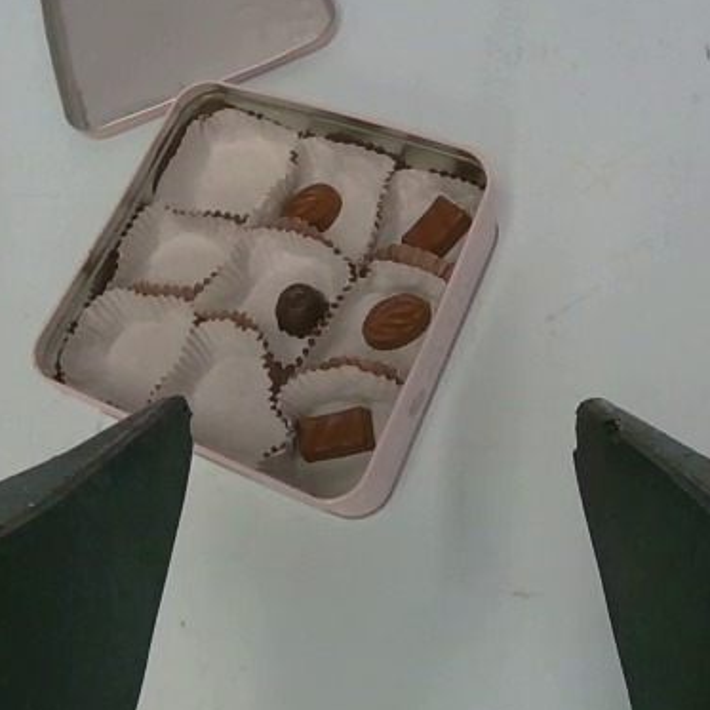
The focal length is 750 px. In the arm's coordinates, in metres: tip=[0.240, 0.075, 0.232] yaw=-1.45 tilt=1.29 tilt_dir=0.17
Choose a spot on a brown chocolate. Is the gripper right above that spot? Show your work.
Brown chocolate: pixel (332, 436)
Where the gripper would land: (470, 542)
Gap right in the picture ≈ -0.062 m
Gap up in the picture ≈ 0.048 m
Picture right, in the arm's axes = (cos(yaw), sin(yaw)) = (cos(-1.45), sin(-1.45)) = (0.121, -0.993)
Picture up, in the arm's axes = (-sin(yaw), cos(yaw)) = (0.993, 0.121)
Move = gap right × picture right + gap up × picture up = -0.062 × (0.121, -0.993) + 0.048 × (0.993, 0.121) = (0.040, 0.067) m
Goal = tip + move = (0.240, 0.075) + (0.040, 0.067) = (0.280, 0.142) m
Distance to move = √(0.040² + 0.067²) = 0.078 m
Lined up (within 0.02 m)? 0.078 ≥ 0.02, so no
